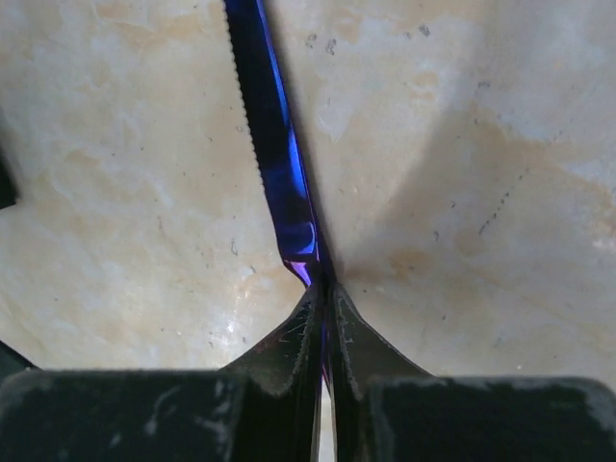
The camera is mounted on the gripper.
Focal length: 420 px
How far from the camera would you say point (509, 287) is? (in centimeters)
12.7 cm

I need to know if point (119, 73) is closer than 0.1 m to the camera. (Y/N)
N

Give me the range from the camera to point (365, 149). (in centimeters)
13.3 cm

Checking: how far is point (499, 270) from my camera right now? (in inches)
5.0 in

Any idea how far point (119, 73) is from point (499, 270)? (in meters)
0.159 m

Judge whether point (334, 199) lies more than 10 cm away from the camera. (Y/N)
Y

